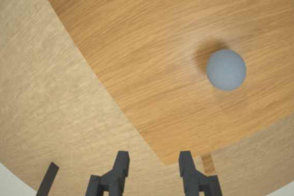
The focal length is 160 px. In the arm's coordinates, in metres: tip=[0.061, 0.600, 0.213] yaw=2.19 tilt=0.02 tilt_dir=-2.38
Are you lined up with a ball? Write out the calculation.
Ball: at (225, 70)
Going straight down, the gripper lands at: (154, 71)
Offset right in the image ≈ 0.105 m
Offset up in the image ≈ 0.031 m
Image right, in the arm's axes = (cos(yaw), sin(yaw)) = (cos(2.19), sin(2.19)) = (-0.580, 0.814)
Image up, in the arm's axes = (-sin(yaw), cos(yaw)) = (-0.814, -0.580)
Move = offset right × image right + offset up × image up = 0.105 × (-0.580, 0.814) + 0.031 × (-0.814, -0.580) = (-0.086, 0.067) m
Goal = tip + move = (0.061, 0.600) + (-0.086, 0.067) = (-0.025, 0.667) m
Distance to move = √((-0.086)² + 0.067²) = 0.109 m
Lined up (within 0.02 m)? 0.109 ≥ 0.02, so no
